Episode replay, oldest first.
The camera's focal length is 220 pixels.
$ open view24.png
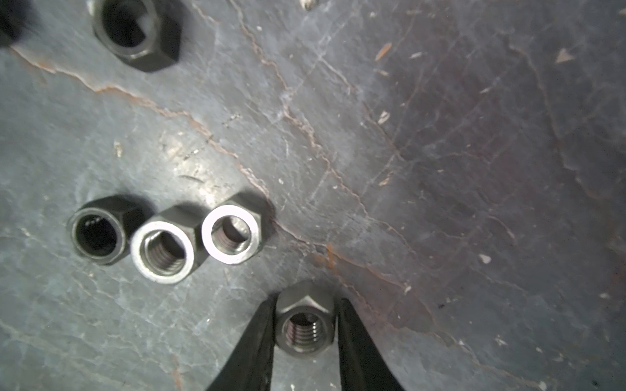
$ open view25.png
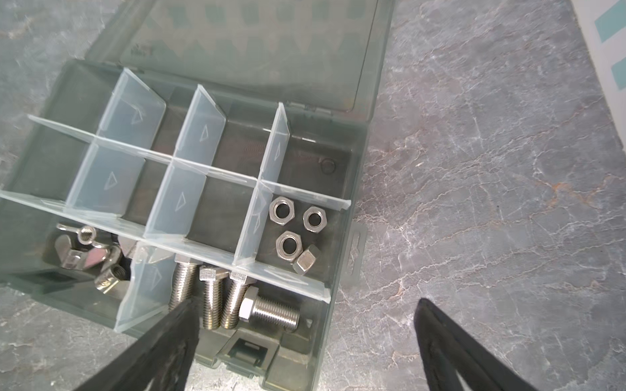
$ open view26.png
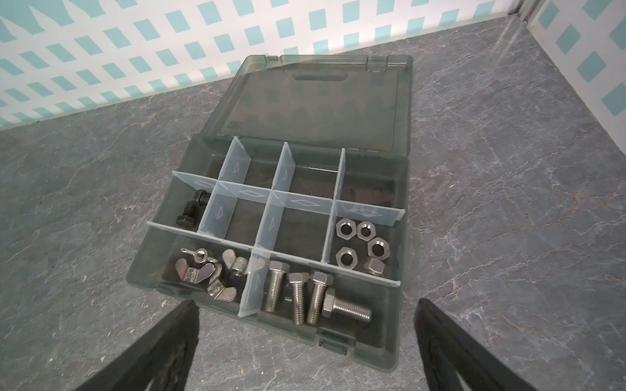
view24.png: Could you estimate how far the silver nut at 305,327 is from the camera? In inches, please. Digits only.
3.8
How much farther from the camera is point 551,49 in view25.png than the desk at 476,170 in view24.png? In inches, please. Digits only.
6.1
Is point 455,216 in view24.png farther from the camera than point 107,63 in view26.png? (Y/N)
N.
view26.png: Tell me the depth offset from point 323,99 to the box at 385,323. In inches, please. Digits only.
-5.0
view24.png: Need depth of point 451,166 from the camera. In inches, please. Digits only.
3.5
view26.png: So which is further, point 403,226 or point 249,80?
point 249,80
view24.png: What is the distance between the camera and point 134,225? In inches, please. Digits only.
3.3
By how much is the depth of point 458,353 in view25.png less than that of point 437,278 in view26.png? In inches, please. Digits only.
7.2
